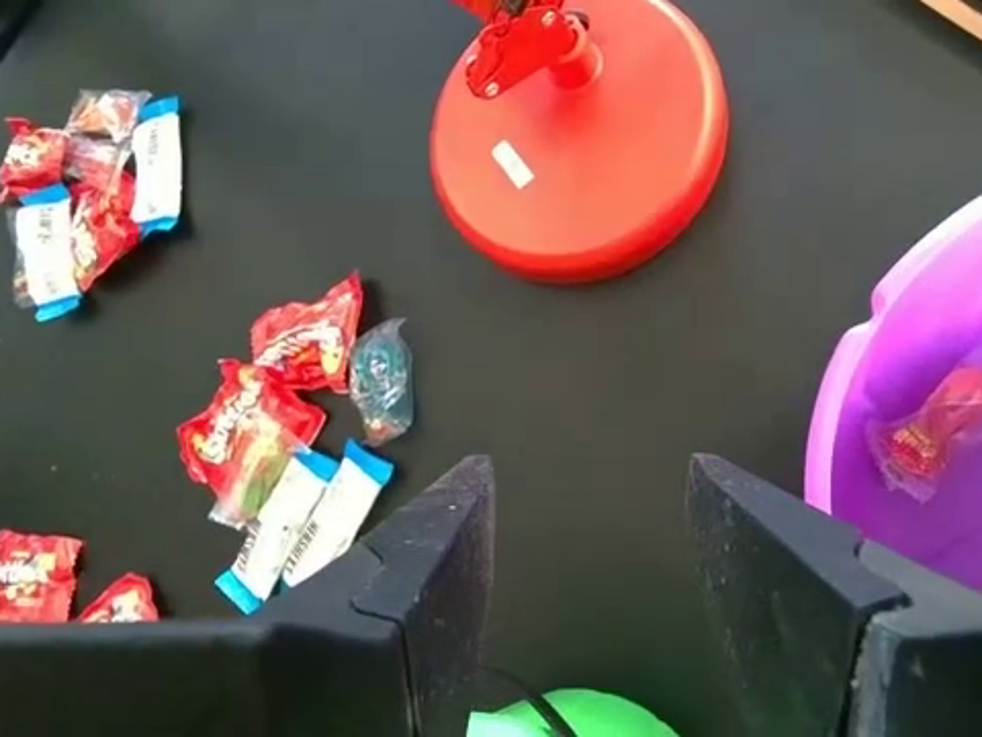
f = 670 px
As a diptych made by cutting this image in two, which panel shows the red sweet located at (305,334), left or right?
Answer:
Left
Which direction, right or left in the image, do you nudge the red sweet to move it farther from the red candy located at (123,604)?
Answer:
Right
